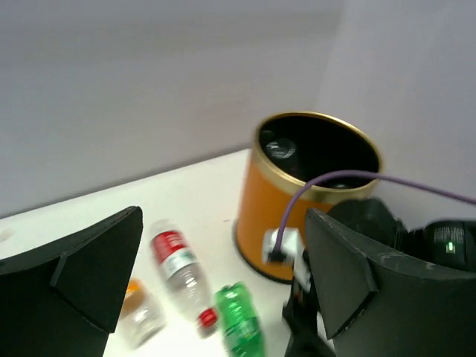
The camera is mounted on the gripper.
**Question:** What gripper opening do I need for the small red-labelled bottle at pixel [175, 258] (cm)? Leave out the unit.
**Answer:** 6.5

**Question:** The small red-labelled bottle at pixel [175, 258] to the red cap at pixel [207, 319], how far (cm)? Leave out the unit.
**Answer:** 11.9

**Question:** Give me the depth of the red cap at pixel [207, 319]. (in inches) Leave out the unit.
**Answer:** 19.0

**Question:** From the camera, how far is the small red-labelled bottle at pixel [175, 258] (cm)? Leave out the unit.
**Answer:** 53.3

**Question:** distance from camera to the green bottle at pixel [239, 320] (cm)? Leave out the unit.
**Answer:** 47.7

